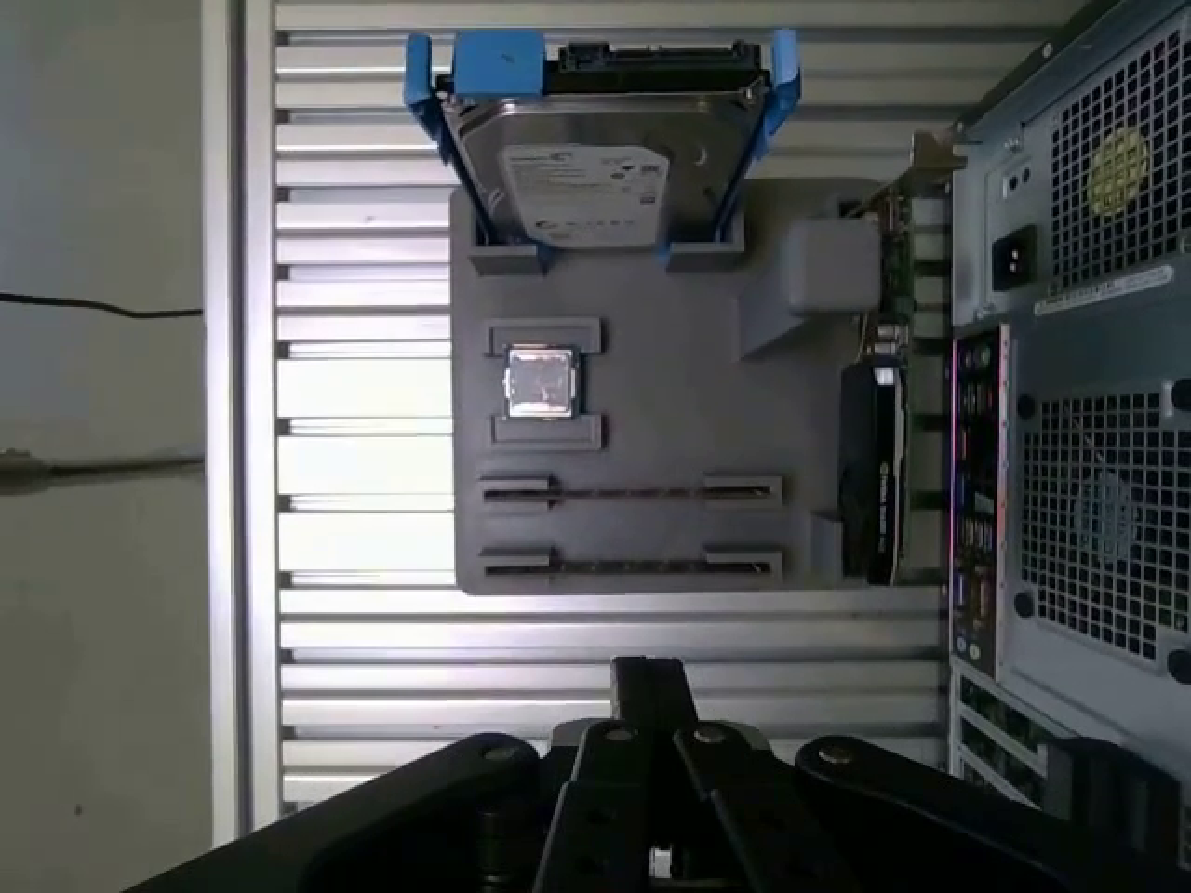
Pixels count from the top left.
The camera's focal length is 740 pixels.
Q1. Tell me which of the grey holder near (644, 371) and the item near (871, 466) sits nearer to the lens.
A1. The item near (871, 466)

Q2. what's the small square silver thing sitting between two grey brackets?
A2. it's a computer processor (cpu).

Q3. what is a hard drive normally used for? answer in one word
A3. storage

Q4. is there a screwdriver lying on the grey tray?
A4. no, there isn't one

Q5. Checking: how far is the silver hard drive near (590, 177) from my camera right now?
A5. About 272 mm

